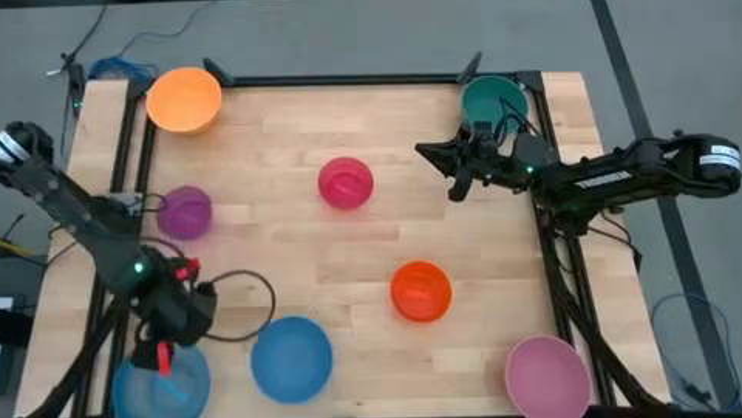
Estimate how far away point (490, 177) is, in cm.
89.2
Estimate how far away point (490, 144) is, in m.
0.837
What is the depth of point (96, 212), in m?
0.877
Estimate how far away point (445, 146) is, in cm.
91.6
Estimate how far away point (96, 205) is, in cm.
86.7
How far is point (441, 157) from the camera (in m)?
0.910
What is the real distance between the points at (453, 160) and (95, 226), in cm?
58.5
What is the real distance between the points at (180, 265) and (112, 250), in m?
0.209
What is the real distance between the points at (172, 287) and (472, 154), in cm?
54.4
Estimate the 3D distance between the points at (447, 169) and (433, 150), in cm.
4.2
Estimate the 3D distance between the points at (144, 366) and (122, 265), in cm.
20.0
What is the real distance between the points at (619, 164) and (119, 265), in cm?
74.9
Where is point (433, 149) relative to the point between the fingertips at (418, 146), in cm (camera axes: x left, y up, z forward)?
-2.5, -0.6, -1.8
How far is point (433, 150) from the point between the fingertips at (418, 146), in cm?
3.2
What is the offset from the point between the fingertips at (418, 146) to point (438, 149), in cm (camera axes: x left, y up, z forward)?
-3.4, -0.6, -1.8
